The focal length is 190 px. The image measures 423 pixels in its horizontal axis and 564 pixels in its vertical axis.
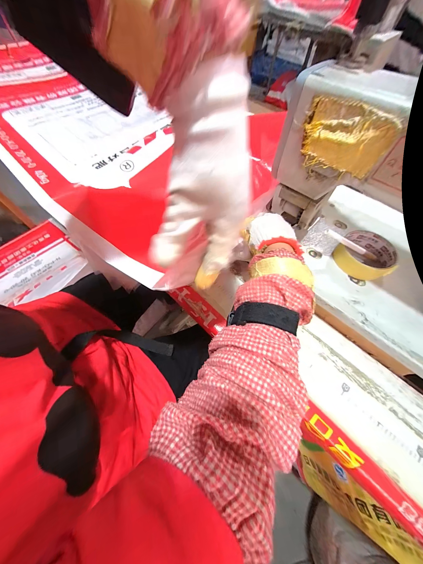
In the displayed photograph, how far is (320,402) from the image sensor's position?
0.26 metres

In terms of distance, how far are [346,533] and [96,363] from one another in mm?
786

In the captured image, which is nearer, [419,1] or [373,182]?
[373,182]

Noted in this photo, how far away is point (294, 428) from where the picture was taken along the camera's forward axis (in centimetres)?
13.9

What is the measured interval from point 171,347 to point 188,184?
37.1cm

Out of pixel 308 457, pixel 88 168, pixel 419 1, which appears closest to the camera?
pixel 88 168

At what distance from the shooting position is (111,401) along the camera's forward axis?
0.28 metres

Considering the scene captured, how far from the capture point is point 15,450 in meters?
0.13

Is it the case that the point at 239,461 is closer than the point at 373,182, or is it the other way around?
the point at 239,461

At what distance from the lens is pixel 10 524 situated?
0.11 metres

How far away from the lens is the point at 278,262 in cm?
21.1

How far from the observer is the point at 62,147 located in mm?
467

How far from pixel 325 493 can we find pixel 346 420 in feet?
1.52

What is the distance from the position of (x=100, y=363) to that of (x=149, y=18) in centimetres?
34.5

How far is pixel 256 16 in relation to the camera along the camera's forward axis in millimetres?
1491

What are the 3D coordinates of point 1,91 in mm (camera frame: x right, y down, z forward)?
(-617, -559, 568)

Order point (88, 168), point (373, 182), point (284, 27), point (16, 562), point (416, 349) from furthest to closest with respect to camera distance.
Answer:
1. point (284, 27)
2. point (88, 168)
3. point (416, 349)
4. point (373, 182)
5. point (16, 562)

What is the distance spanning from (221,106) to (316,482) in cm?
83.1

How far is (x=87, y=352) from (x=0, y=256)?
1.20 meters

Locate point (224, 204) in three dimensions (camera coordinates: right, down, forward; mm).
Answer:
(9, -57, 142)

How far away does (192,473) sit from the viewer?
4.59 inches

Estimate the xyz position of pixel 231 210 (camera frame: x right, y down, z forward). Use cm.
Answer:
(1.5, -5.3, 14.5)

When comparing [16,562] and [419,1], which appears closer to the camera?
[16,562]
